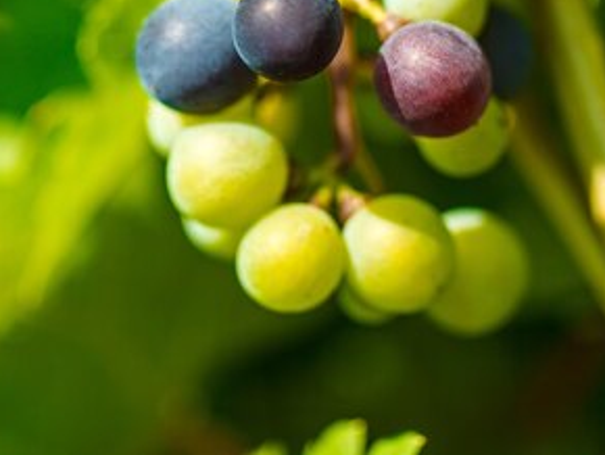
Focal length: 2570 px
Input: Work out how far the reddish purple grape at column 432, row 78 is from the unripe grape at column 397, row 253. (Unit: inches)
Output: 1.1 in
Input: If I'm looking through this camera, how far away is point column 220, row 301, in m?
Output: 0.427 m
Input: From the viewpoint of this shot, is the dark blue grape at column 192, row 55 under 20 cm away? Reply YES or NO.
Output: NO
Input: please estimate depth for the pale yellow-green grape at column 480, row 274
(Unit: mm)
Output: 320 mm
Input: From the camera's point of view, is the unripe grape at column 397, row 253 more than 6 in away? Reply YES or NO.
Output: YES
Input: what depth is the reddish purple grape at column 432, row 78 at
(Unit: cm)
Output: 28.4 cm
